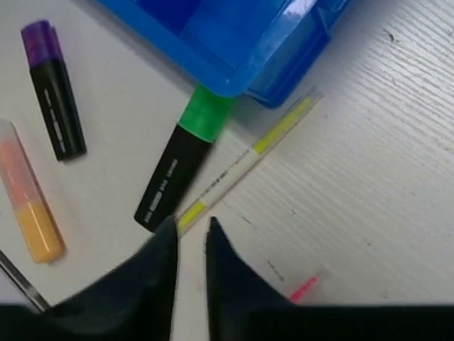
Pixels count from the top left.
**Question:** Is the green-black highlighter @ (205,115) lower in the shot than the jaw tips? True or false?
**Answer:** false

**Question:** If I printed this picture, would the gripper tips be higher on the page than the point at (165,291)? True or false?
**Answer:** true

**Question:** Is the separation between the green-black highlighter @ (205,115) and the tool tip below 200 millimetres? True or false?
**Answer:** true

